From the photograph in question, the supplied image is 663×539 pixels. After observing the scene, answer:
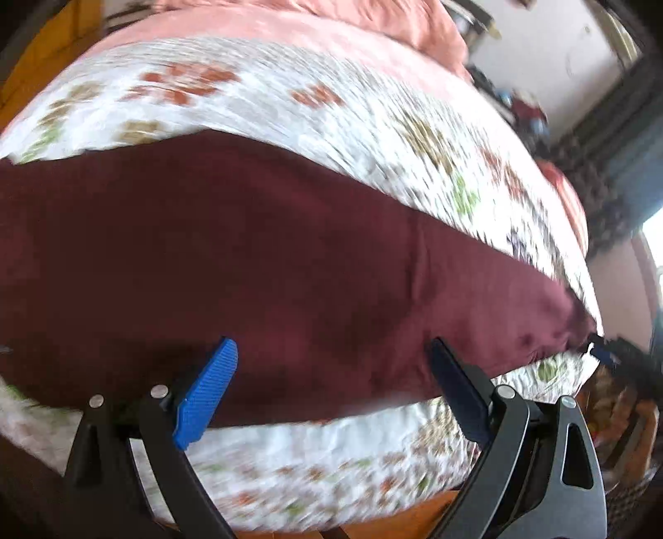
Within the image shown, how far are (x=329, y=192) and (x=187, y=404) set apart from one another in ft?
0.592

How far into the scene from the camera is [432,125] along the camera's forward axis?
375 millimetres

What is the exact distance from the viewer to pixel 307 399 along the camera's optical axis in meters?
0.142

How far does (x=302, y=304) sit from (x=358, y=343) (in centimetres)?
4.6

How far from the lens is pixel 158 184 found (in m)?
0.151

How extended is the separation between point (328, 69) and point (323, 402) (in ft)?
1.570

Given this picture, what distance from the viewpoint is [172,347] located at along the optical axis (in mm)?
123

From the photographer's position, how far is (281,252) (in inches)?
6.79

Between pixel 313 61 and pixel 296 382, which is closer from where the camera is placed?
pixel 296 382

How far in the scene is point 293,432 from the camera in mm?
133

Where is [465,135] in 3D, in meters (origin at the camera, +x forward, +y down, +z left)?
(0.424, -0.287, -0.277)

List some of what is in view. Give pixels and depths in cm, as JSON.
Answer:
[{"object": "quilted bedspread", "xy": [340, 125], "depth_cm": 27.0}, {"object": "maroon pants", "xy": [290, 257], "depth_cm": 17.3}]

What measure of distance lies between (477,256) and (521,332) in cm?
11.2

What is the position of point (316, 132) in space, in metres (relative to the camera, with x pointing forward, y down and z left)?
(0.249, -0.154, 0.018)

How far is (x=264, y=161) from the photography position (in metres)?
0.184

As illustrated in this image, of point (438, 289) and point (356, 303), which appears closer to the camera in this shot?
point (356, 303)

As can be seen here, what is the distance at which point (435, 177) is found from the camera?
30.1 cm

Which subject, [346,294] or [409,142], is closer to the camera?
[346,294]
